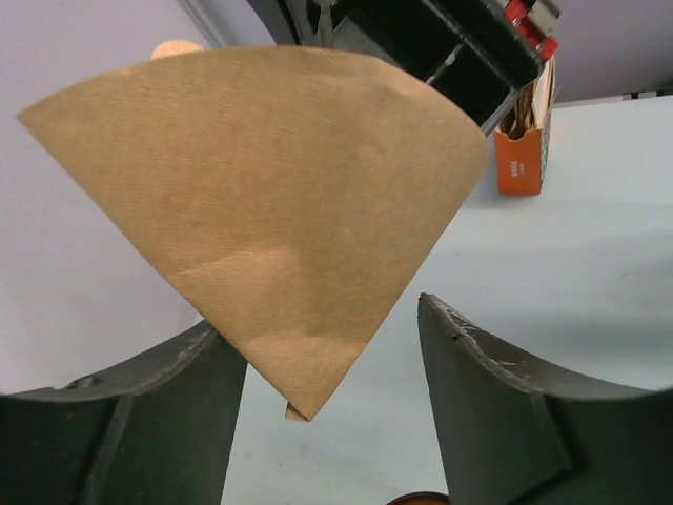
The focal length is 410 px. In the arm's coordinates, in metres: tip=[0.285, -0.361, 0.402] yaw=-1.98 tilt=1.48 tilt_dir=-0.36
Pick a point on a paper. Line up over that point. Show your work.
Paper: pixel (286, 181)
Where the gripper would land: (334, 304)
Gap right in the image ≈ 0.012 m (measured parallel to the ground, though from here the point appears left of the landing spot)
Gap up in the image ≈ 0.007 m
Image right, in the arm's axes = (cos(yaw), sin(yaw)) = (cos(-1.98), sin(-1.98)) = (-0.398, -0.917)
Image up, in the arm's axes = (-sin(yaw), cos(yaw)) = (0.917, -0.398)
Move = gap right × image right + gap up × image up = 0.012 × (-0.398, -0.917) + 0.007 × (0.917, -0.398) = (0.002, -0.014) m
New position = tip + move = (0.285, -0.361) + (0.002, -0.014) = (0.287, -0.375) m
Distance to move = √(0.002² + (-0.014)²) = 0.014 m
Lined up to begin with (within 0.02 m)? 0.014 < 0.02, so yes
